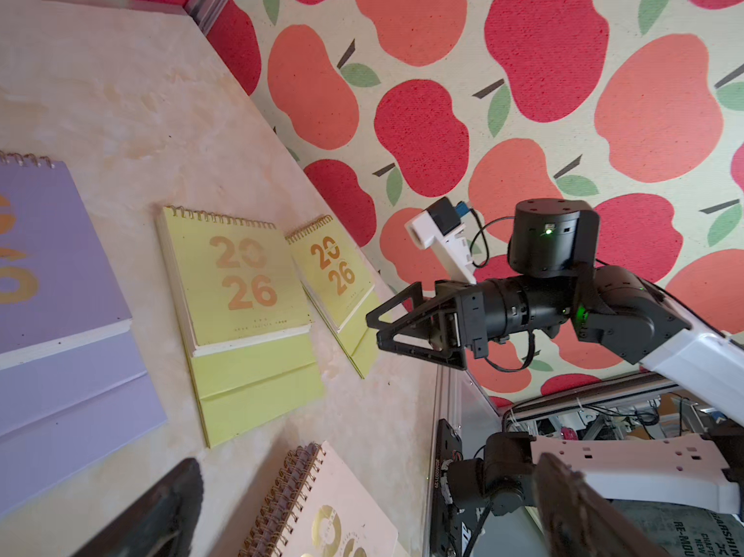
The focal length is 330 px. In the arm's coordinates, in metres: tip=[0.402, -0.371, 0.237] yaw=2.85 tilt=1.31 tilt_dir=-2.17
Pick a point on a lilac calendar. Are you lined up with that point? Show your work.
Lilac calendar: at (9, 288)
Going straight down, the gripper lands at: (103, 528)
Gap right in the picture ≈ -0.108 m
Gap up in the picture ≈ 0.110 m
Picture right, in the arm's axes = (cos(yaw), sin(yaw)) = (cos(2.85), sin(2.85)) = (-0.958, 0.287)
Picture up, in the arm's axes = (-sin(yaw), cos(yaw)) = (-0.287, -0.958)
Move = gap right × picture right + gap up × picture up = -0.108 × (-0.958, 0.287) + 0.110 × (-0.287, -0.958) = (0.072, -0.136) m
Goal = tip + move = (0.402, -0.371) + (0.072, -0.136) = (0.474, -0.507) m
Length of the move = √(0.072² + (-0.136)²) = 0.154 m
Lined up (within 0.02 m)? 0.154 ≥ 0.02, so no
